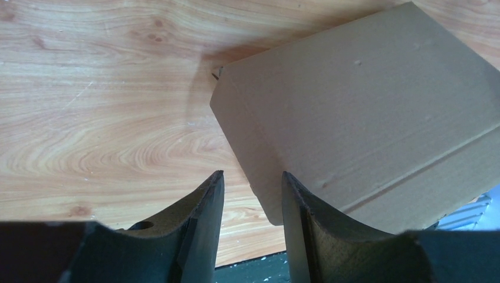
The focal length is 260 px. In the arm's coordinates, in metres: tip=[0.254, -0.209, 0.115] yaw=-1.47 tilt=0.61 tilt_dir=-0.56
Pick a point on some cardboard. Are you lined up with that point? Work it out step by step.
Cardboard: pixel (359, 108)
Going straight down, the gripper lands at: (220, 134)
Gap right in the picture: about 0.087 m
Gap up in the picture: about 0.027 m
Picture right, in the arm's axes = (cos(yaw), sin(yaw)) = (cos(-1.47), sin(-1.47)) = (0.101, -0.995)
Picture up, in the arm's axes = (-sin(yaw), cos(yaw)) = (0.995, 0.101)
Move = gap right * picture right + gap up * picture up = 0.087 * (0.101, -0.995) + 0.027 * (0.995, 0.101) = (0.036, -0.084) m
Goal = tip + move = (0.254, -0.209) + (0.036, -0.084) = (0.290, -0.293) m
Distance to move = sqrt(0.036^2 + (-0.084)^2) = 0.091 m
Lined up (within 0.02 m)? 0.091 >= 0.02, so no
